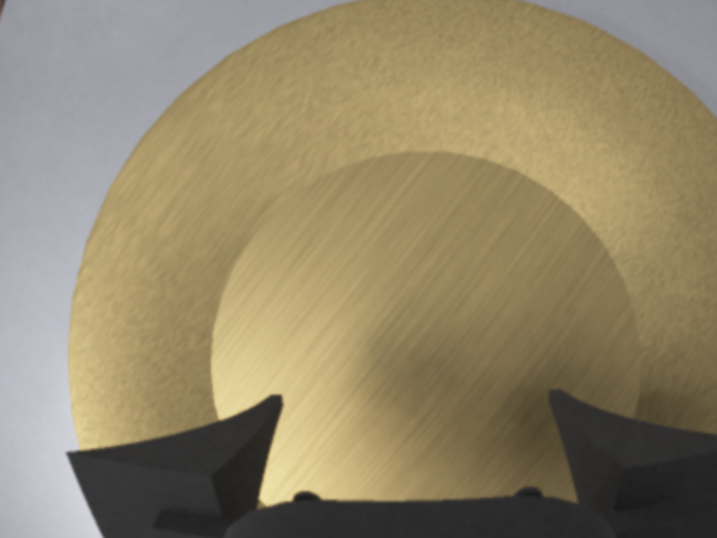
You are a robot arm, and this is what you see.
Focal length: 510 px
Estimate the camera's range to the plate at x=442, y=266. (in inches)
6.2
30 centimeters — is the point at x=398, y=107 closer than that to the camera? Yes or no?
Yes.
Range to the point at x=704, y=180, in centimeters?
12.9
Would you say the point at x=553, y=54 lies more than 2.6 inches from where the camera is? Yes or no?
Yes.
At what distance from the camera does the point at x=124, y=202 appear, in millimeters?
169
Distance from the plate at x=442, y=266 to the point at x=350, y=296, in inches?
1.2
